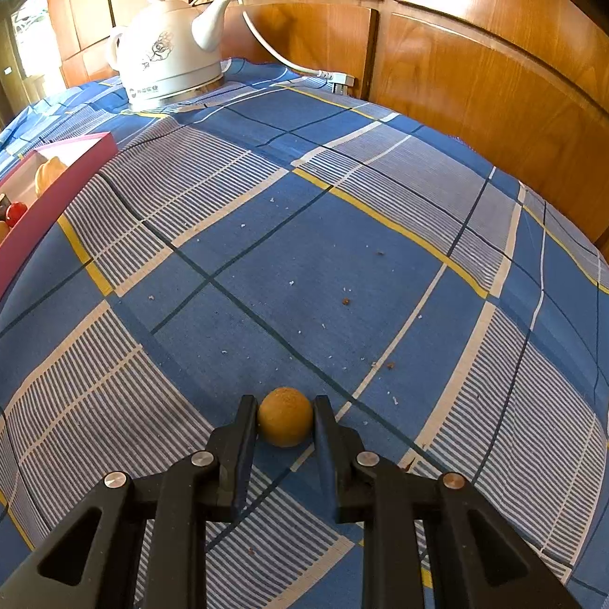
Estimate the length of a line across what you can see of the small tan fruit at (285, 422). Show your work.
Real span ≈ 2.5 cm
Edges: (285, 386), (285, 448)
Apparent span = 448 − 386 = 62 px
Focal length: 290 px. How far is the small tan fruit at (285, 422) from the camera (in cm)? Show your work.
Depth = focal length × real span ÷ apparent span = 290 × 2.5 ÷ 62 = 11.7 cm
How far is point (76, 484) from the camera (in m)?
0.099
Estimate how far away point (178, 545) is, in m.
0.046
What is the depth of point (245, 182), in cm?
19.1
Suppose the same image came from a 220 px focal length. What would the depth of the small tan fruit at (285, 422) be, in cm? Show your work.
Depth = focal length × real span ÷ apparent span = 220 × 2.5 ÷ 62 = 8.9 cm
